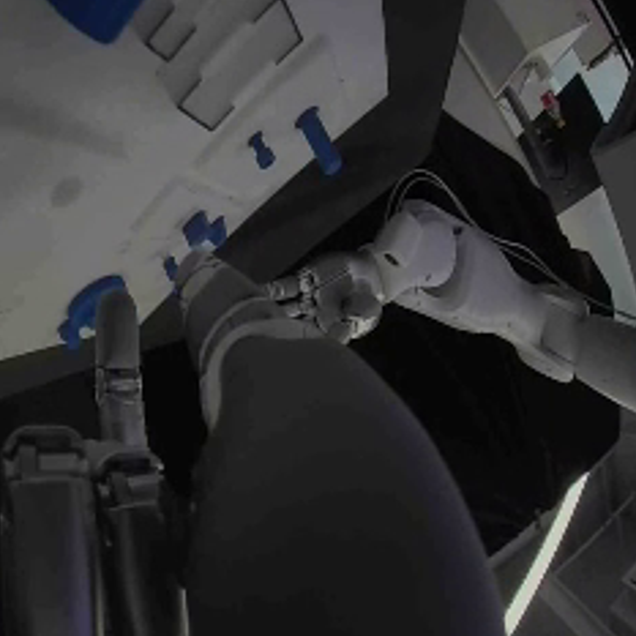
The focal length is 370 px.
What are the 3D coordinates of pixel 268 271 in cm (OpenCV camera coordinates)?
(-9.1, -7.1, 70.3)

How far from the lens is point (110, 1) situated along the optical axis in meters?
0.086

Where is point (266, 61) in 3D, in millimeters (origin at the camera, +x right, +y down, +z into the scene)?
(-20, -111, 185)

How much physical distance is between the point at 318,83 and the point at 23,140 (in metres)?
0.203

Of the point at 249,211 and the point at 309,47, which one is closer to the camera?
the point at 309,47

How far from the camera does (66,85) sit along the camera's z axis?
0.123 metres

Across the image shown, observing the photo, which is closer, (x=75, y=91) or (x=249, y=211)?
(x=75, y=91)

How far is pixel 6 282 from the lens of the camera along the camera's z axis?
17.2 cm

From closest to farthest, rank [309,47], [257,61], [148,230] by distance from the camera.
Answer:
[257,61]
[309,47]
[148,230]

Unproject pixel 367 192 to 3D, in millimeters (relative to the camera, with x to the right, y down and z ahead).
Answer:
(95, -183, 685)

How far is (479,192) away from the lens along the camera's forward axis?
149.3cm

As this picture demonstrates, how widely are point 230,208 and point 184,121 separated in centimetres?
14.6

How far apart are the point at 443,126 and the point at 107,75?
62.56 inches

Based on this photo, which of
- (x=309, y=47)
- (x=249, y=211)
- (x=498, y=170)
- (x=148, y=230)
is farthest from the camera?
(x=498, y=170)

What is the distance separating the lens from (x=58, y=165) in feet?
0.457

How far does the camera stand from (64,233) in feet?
0.607

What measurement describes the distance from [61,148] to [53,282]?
0.124 meters

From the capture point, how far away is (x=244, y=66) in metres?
0.178

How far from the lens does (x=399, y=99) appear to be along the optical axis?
1.336 ft

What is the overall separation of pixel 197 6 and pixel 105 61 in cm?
4.4

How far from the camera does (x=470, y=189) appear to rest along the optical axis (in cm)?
149.7

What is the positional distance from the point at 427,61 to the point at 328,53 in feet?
0.582

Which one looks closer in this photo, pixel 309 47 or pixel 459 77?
pixel 309 47
